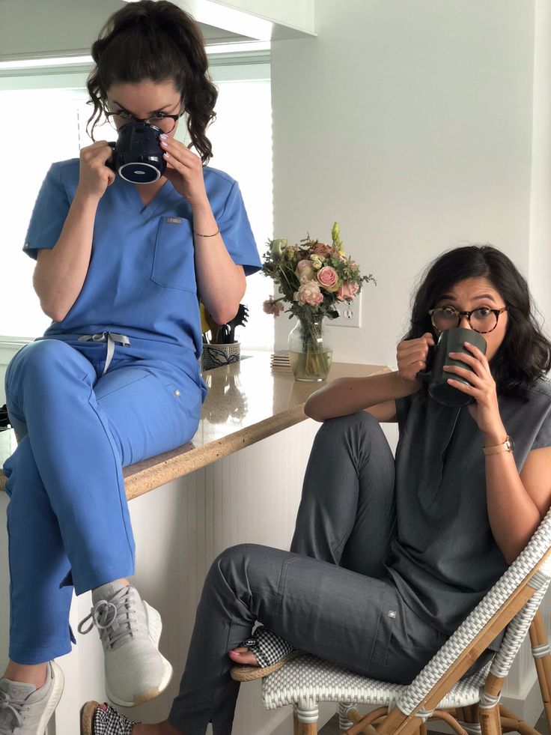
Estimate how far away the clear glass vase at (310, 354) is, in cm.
228.7
